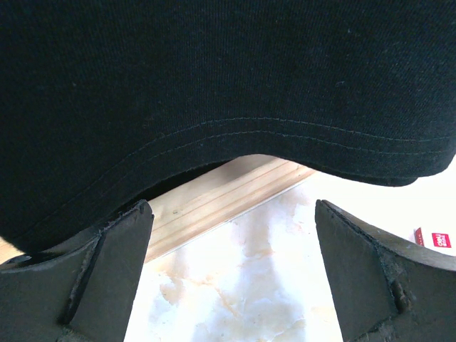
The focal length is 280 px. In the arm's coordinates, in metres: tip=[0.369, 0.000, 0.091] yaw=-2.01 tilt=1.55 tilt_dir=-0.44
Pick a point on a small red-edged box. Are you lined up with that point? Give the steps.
Small red-edged box: pixel (439, 241)
Going straight down, the gripper lands at: (247, 261)
Gap right in the image ≈ 0.132 m
Gap up in the image ≈ 0.003 m
Image right, in the arm's axes = (cos(yaw), sin(yaw)) = (cos(-2.01), sin(-2.01)) = (-0.425, -0.905)
Image up, in the arm's axes = (-sin(yaw), cos(yaw)) = (0.905, -0.425)
Move = gap right × image right + gap up × image up = 0.132 × (-0.425, -0.905) + 0.003 × (0.905, -0.425) = (-0.053, -0.121) m
New position = tip + move = (0.369, 0.000) + (-0.053, -0.121) = (0.316, -0.121) m
Length of the move = √((-0.053)² + (-0.121)²) = 0.132 m
Lined up (within 0.02 m)? 0.132 ≥ 0.02, so no
